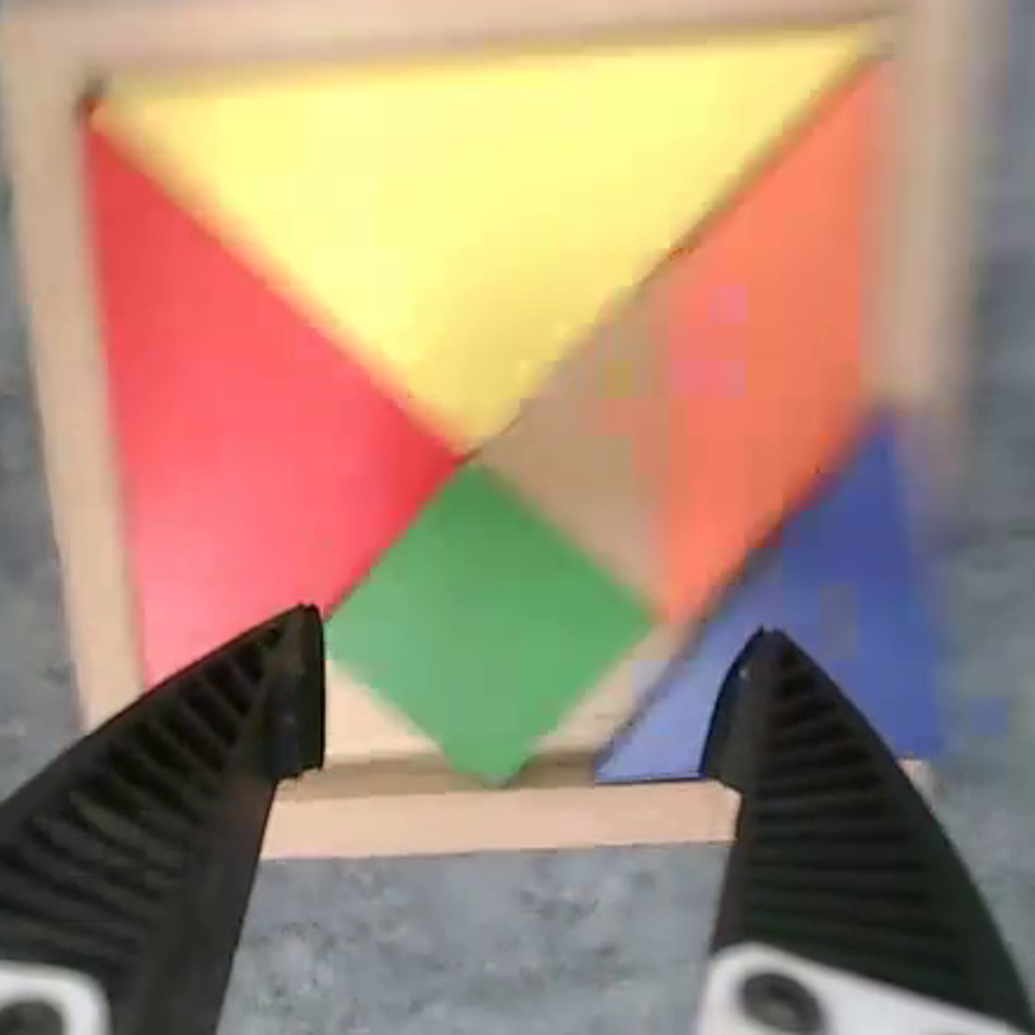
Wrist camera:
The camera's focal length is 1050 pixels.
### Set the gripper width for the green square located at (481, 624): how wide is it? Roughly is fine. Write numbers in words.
three centimetres

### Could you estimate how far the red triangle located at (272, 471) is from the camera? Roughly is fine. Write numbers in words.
fifteen centimetres

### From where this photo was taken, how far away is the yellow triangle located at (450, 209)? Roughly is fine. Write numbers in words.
fourteen centimetres

